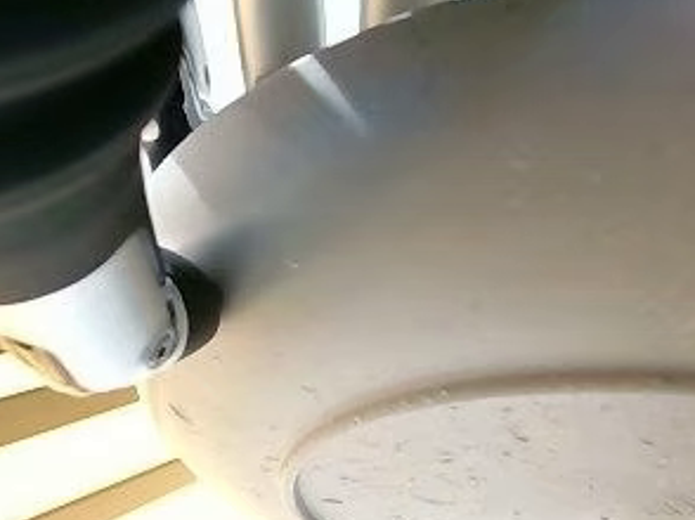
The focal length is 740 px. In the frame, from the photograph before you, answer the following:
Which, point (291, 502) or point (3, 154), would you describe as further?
point (291, 502)

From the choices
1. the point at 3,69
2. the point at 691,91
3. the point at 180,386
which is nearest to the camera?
the point at 3,69

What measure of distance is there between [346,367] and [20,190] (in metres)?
0.056

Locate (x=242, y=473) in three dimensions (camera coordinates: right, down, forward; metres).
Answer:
(-0.020, 0.041, 0.141)

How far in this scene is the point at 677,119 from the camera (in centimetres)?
7.9

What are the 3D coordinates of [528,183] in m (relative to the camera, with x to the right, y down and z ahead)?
(0.020, -0.008, 0.083)

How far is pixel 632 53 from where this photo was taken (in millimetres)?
79

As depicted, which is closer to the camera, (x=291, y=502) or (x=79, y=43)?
(x=79, y=43)

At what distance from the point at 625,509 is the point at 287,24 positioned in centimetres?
10.0

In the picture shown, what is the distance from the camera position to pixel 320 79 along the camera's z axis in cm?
9.0

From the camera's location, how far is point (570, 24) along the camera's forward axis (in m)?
0.080

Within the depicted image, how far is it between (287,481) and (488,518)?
4.2cm

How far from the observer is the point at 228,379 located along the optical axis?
118mm

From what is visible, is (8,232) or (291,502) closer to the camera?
(8,232)

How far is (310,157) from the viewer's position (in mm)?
91

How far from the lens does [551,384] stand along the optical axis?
0.092 m

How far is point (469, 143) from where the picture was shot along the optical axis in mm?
84

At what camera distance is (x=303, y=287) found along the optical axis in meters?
0.099

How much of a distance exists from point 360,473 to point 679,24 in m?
0.086

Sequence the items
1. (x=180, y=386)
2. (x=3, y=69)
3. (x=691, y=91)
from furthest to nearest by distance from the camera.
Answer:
(x=180, y=386) → (x=691, y=91) → (x=3, y=69)

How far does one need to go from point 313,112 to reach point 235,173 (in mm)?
15

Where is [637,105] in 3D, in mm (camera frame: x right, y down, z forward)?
(29, -16, 79)

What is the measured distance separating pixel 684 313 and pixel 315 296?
4.3 centimetres
